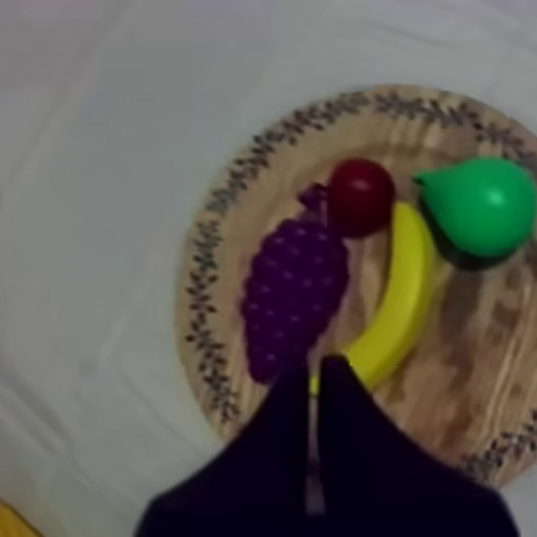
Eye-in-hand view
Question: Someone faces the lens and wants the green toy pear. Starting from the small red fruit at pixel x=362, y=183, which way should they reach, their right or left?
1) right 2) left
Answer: 2) left

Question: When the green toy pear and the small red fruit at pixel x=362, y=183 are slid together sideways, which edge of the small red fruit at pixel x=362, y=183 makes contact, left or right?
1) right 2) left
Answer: 1) right

